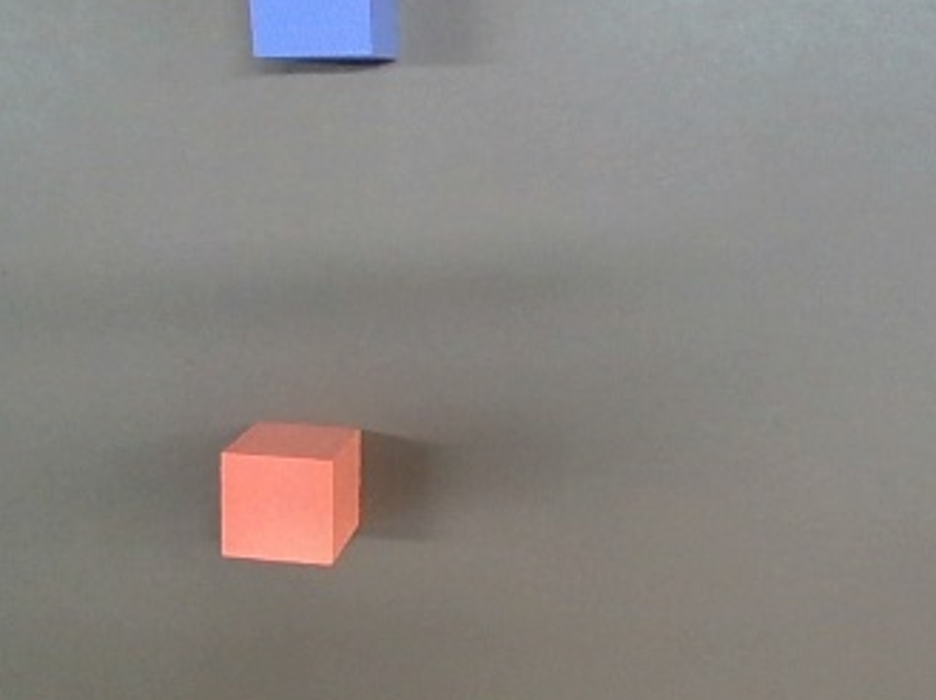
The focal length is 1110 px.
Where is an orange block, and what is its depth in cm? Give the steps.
Location: (288, 473)
Edges: (291, 425), (291, 561)
Size in pixels = 561 − 425 = 136 px
Real size ≈ 7.9 cm
Distance = focal length × real size / size in pixels = 1110 × 7.9 / 136 = 64.5 cm
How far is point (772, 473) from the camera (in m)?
0.641
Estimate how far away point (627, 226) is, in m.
0.614
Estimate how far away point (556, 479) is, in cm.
64.9
